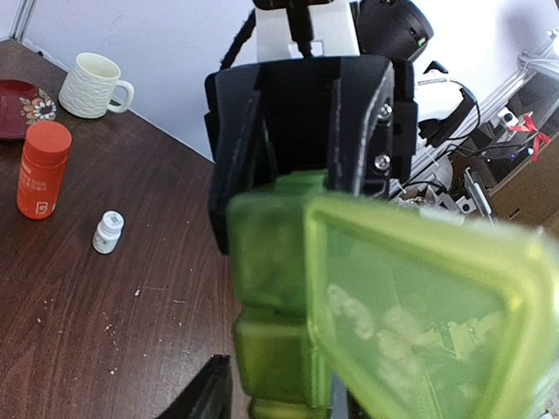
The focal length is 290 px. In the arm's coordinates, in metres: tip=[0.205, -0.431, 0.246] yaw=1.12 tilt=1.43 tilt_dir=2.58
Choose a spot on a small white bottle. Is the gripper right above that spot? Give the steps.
Small white bottle: at (109, 227)
Going straight down, the gripper lands: below the picture
Error right in the picture ~ -0.108 m
Error up in the picture ~ 0.180 m
Picture right, in the arm's axes = (cos(yaw), sin(yaw)) = (cos(1.12), sin(1.12)) = (0.436, 0.900)
Picture up, in the arm's axes = (-sin(yaw), cos(yaw)) = (-0.900, 0.436)
Move = error right * picture right + error up * picture up = -0.108 * (0.436, 0.900) + 0.180 * (-0.900, 0.436) = (-0.209, -0.019) m
New position = tip + move = (0.205, -0.431) + (-0.209, -0.019) = (-0.004, -0.450) m
Distance to move = sqrt((-0.209)**2 + (-0.019)**2) = 0.210 m
Lined up (within 0.02 m)? 0.210 >= 0.02, so no
